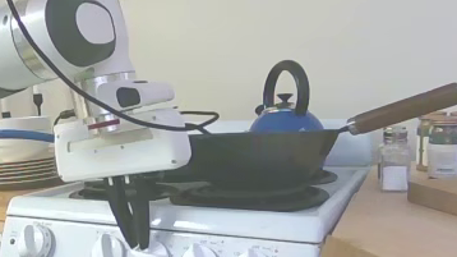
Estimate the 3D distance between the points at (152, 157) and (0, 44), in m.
0.212
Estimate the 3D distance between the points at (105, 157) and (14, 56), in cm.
17.5
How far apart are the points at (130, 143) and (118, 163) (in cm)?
3.3
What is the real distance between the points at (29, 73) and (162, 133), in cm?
16.2
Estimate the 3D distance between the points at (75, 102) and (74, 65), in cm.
9.5
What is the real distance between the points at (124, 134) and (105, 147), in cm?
3.5
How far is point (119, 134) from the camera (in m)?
0.631
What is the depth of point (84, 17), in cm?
53.3
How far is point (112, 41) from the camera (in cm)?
57.2
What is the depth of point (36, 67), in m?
0.540
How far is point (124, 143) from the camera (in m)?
0.627
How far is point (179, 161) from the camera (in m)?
0.595
